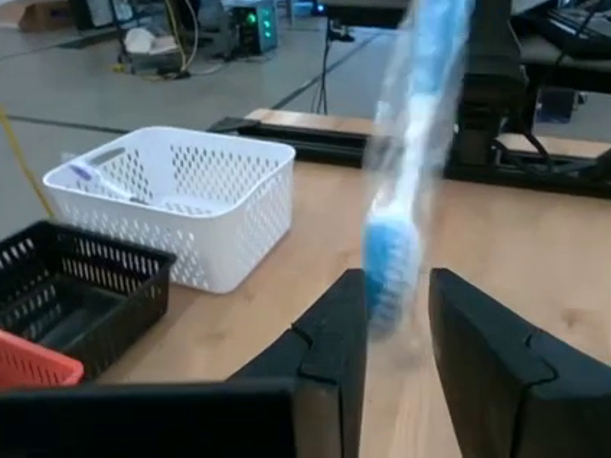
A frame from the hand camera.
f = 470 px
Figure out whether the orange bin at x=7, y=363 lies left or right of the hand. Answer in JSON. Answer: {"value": "left"}
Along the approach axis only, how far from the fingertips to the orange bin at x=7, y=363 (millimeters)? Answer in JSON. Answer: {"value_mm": 142}
